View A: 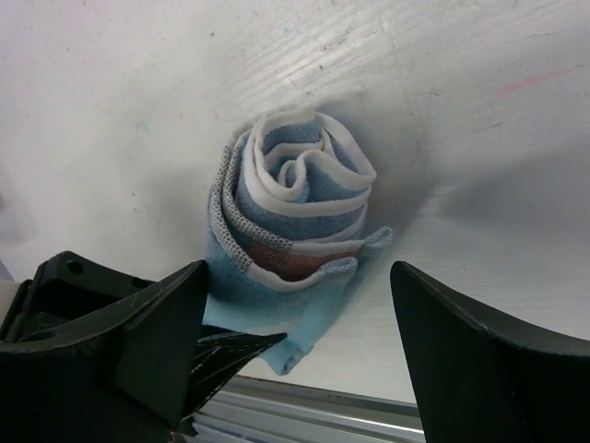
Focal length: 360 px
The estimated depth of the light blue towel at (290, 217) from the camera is 5 in.
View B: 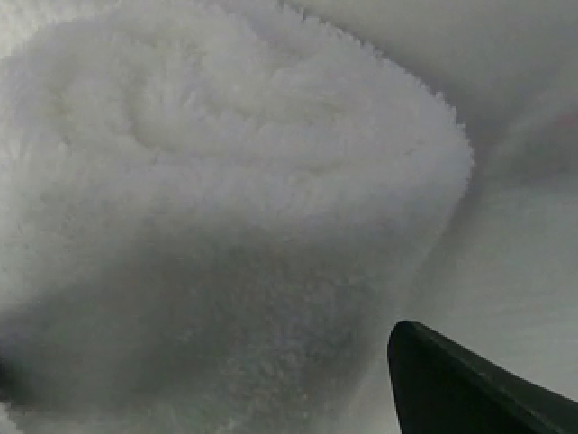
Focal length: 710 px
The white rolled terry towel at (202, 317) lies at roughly 5 in from the camera.
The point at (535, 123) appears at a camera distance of 7 in.
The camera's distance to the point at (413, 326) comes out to 6 in.
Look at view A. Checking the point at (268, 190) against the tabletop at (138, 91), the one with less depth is the point at (268, 190).
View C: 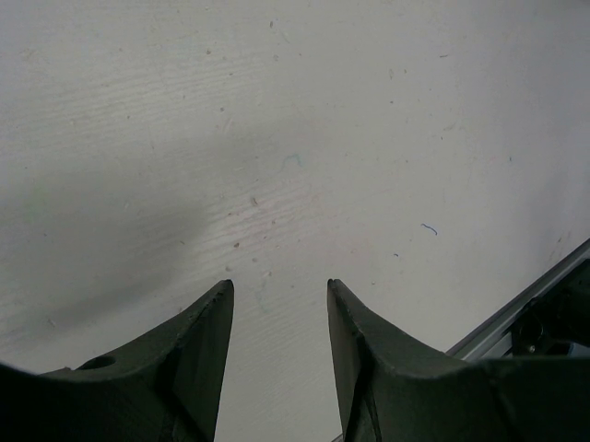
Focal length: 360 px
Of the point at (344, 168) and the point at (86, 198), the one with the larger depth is the point at (344, 168).
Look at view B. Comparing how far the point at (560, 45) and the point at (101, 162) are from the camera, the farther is the point at (560, 45).
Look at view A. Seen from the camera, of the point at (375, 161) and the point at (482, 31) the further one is the point at (375, 161).
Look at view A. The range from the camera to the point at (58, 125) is 12 in.
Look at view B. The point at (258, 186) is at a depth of 5 in.
